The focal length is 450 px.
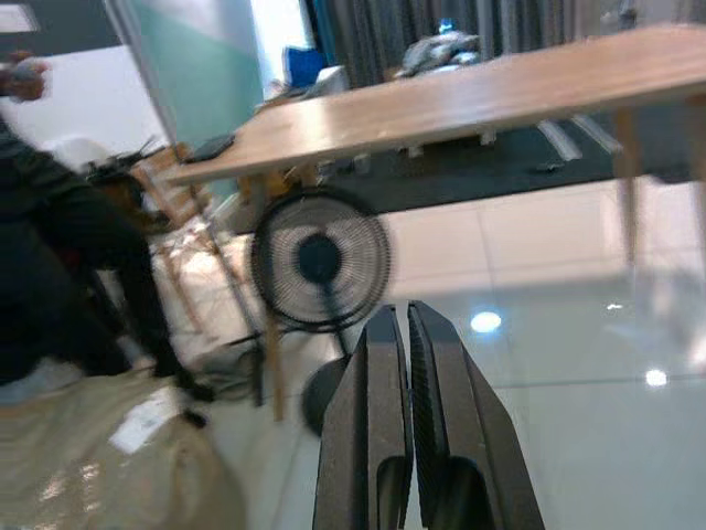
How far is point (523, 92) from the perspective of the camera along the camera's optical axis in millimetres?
867

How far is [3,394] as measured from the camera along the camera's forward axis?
0.979 metres

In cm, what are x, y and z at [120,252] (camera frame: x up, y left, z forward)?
(1.7, 52.8, 100.8)

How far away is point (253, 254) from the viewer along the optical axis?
913 millimetres

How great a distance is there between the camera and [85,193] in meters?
0.954

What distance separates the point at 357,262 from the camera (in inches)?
36.36

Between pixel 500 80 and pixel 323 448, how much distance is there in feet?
3.450

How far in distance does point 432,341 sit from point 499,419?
0.018 m

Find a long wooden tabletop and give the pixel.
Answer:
(463, 99)

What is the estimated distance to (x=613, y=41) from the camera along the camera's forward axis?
1.051 metres

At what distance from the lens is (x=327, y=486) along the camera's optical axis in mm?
64

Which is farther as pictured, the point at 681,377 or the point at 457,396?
the point at 681,377

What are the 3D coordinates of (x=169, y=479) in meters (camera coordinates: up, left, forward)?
(-0.324, 0.272, 0.656)

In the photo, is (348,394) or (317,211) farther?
(317,211)

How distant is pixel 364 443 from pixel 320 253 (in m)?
0.860

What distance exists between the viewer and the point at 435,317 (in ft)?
0.308

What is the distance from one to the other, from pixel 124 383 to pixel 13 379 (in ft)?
1.216

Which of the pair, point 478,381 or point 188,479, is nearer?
point 478,381
